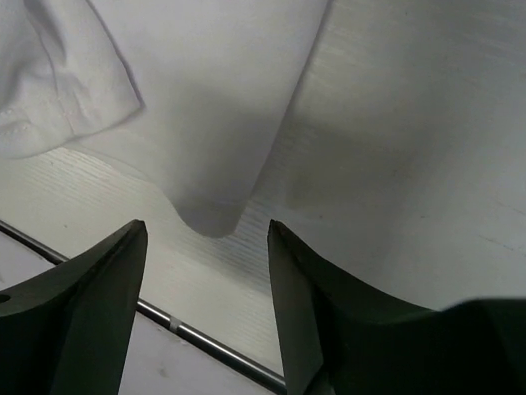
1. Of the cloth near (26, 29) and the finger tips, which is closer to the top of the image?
the cloth near (26, 29)
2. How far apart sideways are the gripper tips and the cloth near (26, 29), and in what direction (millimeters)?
left: 65
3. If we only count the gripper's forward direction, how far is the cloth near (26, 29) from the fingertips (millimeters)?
49
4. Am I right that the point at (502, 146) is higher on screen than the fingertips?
yes
